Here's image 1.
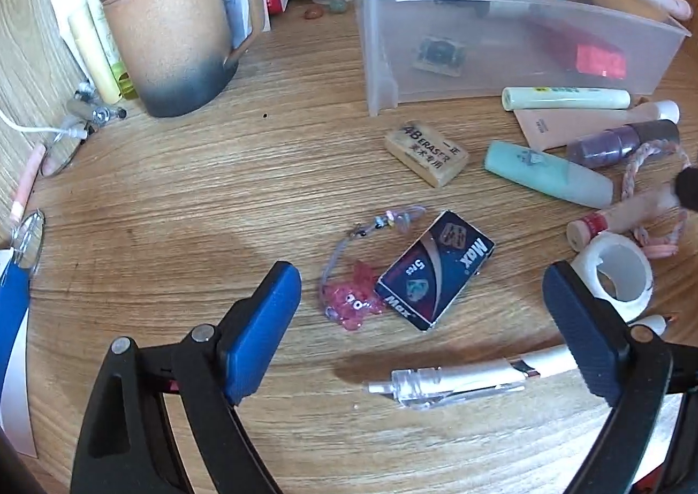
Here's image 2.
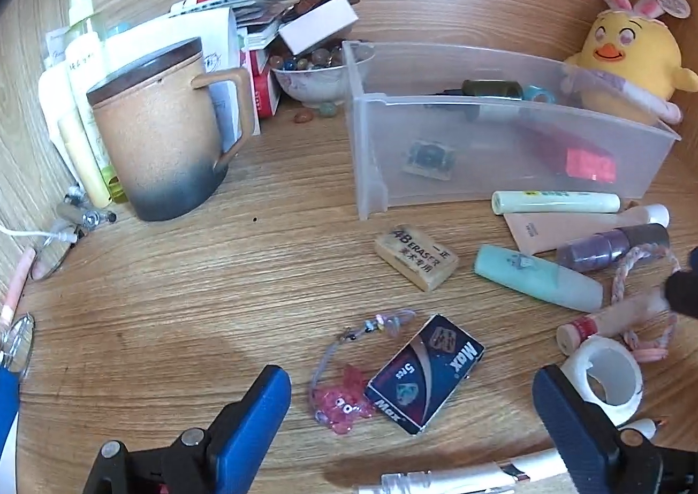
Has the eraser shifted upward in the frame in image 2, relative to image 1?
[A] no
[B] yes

A

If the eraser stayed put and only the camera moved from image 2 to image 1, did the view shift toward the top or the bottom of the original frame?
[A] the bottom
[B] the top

A

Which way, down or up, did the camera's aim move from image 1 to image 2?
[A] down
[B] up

B

